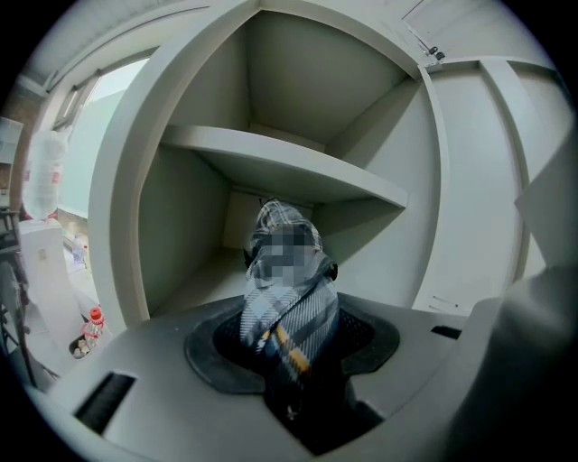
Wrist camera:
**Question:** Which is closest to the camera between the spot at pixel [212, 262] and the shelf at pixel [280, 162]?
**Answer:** That would be the shelf at pixel [280, 162].

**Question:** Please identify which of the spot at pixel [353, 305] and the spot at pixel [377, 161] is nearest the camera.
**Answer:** That would be the spot at pixel [353, 305].

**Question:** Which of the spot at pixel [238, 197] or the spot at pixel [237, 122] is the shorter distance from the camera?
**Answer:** That's the spot at pixel [237, 122].

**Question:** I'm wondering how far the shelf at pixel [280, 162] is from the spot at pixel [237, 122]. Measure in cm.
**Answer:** Looks like 26.7cm.

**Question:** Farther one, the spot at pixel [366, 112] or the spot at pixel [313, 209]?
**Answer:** The spot at pixel [313, 209].

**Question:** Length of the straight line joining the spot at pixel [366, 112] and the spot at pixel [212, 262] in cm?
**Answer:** They're about 51.6cm apart.

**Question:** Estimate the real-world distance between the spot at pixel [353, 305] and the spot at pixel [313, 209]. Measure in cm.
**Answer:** I'd say 41.6cm.

